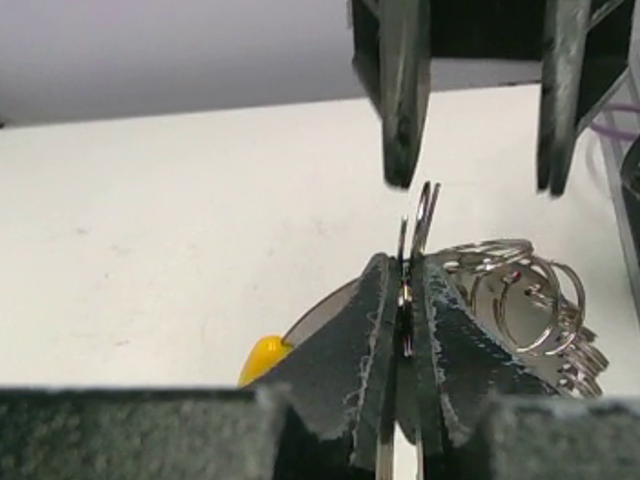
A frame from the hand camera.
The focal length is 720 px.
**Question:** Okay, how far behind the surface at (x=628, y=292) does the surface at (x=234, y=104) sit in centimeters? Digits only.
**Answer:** 32.5

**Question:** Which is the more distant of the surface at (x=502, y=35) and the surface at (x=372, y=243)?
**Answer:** surface at (x=372, y=243)

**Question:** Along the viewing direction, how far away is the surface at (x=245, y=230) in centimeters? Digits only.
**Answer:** 67.0

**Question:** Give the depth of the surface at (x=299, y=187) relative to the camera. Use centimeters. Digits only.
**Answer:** 69.0

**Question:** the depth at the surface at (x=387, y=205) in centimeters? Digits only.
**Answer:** 65.1

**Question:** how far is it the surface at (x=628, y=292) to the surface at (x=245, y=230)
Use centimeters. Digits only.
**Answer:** 33.8

